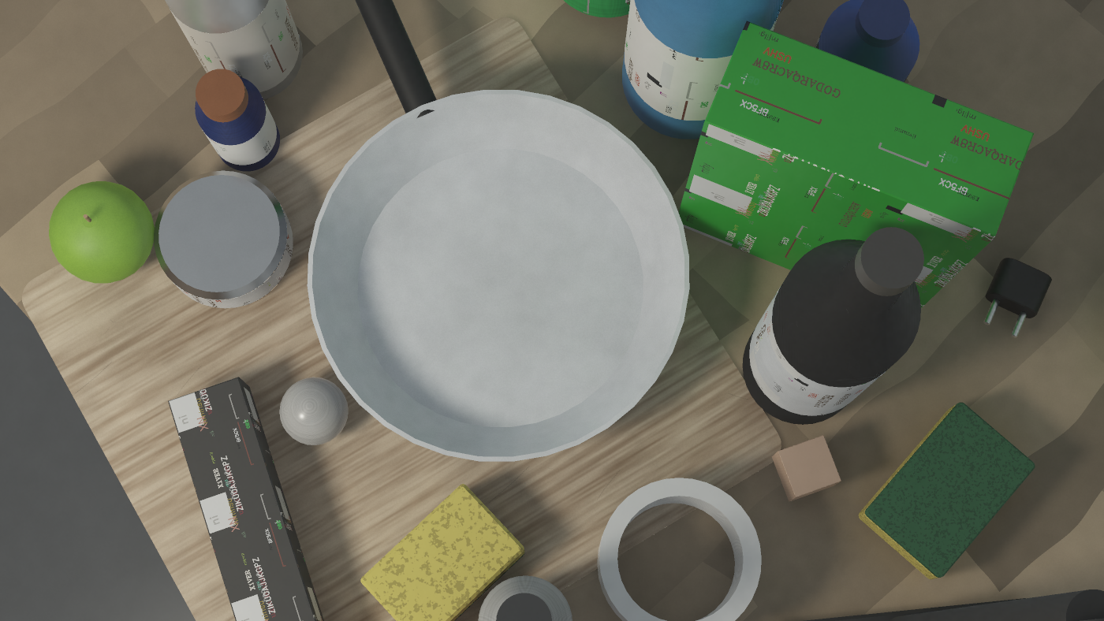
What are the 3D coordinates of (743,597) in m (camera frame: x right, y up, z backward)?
(0.115, -0.173, -1.028)

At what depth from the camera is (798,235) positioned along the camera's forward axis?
40.91 inches

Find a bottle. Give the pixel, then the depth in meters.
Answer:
[236,120], 1.053 meters

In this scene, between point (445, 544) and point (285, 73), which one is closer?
point (445, 544)

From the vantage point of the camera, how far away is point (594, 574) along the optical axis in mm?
1080

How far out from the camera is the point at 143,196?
1.129 meters

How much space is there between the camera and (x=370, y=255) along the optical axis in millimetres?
1116

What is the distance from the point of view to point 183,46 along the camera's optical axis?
115.1cm

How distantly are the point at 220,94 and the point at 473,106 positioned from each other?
163 millimetres

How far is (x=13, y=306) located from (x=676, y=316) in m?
1.106

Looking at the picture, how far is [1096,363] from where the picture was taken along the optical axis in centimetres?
110.7

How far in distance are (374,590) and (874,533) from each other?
1.042 feet

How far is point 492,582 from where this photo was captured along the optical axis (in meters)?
1.058

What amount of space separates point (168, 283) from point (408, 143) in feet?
0.597

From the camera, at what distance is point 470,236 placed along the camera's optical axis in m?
1.119

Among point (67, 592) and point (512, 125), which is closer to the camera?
point (512, 125)

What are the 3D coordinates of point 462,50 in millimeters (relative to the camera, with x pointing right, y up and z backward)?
(-60, 175, -1149)

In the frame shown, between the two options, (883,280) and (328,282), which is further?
(328,282)
